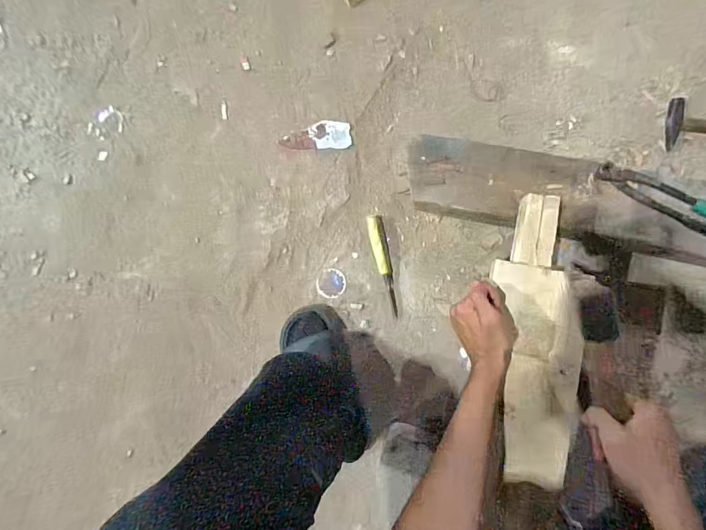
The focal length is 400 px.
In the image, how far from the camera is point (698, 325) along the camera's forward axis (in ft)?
1.964

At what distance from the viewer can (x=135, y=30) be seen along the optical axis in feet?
2.941

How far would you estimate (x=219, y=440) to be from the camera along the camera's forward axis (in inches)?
14.32

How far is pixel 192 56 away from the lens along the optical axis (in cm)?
84.0

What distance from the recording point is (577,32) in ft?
2.293

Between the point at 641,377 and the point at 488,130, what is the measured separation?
49.1 centimetres

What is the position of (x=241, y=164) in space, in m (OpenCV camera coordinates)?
(-0.214, -0.196, 0.798)

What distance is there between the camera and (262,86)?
0.804m

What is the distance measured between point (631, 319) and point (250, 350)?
26.16 inches

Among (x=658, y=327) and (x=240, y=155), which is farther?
(x=240, y=155)

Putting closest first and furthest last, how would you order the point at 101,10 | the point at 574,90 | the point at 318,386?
1. the point at 318,386
2. the point at 574,90
3. the point at 101,10

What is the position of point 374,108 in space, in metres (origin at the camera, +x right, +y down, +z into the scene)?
(0.043, -0.296, 0.760)

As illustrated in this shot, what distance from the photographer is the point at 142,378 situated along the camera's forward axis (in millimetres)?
828

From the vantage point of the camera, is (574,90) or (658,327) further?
(574,90)

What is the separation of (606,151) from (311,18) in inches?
24.03

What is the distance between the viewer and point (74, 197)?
0.868 m

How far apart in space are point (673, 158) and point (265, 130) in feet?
2.421

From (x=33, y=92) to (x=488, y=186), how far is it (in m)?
0.973

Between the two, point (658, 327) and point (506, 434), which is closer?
point (506, 434)

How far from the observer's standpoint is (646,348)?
2.027ft

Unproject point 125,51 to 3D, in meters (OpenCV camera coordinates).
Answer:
(-0.480, -0.453, 0.893)

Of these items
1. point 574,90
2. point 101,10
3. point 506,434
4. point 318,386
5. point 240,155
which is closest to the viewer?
point 318,386

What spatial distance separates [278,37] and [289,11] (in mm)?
56
